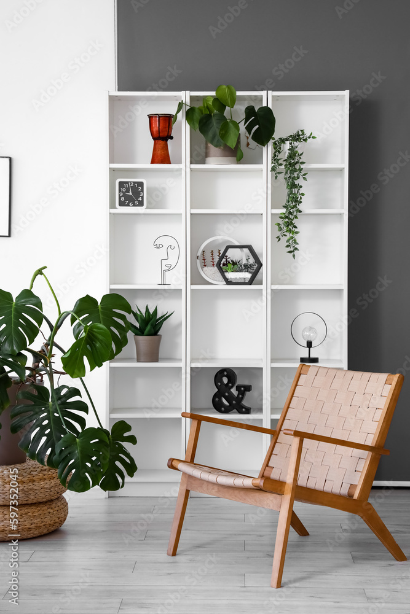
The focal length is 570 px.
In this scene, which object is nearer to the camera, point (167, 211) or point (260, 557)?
point (260, 557)

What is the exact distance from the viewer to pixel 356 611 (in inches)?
79.4

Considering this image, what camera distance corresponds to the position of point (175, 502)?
319cm

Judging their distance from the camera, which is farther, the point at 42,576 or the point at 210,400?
the point at 210,400

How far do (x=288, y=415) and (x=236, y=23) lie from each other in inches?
92.5

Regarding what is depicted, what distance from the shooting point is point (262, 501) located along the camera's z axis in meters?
2.22

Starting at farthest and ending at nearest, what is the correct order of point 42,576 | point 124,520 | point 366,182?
point 366,182
point 124,520
point 42,576

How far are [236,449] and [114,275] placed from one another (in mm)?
1297

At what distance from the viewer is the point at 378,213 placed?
3432 mm

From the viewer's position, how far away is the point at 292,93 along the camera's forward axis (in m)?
3.25

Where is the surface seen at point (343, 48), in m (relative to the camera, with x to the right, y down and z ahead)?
(0.83, -1.55, 3.42)

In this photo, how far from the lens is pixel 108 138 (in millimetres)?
3287

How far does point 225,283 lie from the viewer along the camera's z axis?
336 centimetres

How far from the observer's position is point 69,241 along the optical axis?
3.52 metres

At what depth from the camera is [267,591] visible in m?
2.16

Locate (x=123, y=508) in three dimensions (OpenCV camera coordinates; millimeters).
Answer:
(-441, 1093, 3113)

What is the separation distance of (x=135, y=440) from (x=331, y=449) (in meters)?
0.88

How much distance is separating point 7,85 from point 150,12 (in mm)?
975

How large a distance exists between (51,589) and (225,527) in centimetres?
94

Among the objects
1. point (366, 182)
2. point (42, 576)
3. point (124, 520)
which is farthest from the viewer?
point (366, 182)

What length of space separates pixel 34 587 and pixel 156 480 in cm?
117

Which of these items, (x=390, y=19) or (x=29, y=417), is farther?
(x=390, y=19)

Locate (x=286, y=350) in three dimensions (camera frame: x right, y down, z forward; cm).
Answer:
(50, 27, 350)
